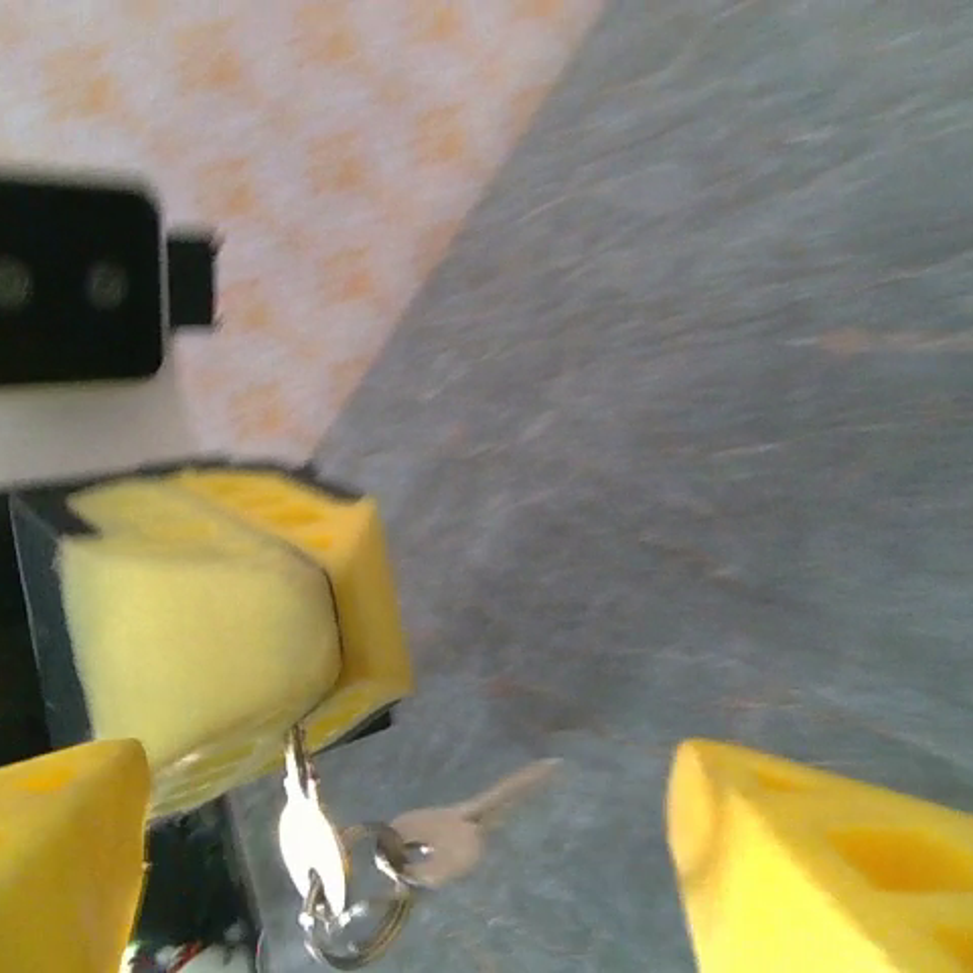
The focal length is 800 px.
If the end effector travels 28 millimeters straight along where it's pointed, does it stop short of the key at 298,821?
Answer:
No.
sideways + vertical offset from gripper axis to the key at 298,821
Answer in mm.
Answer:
17 to the left / 27 down
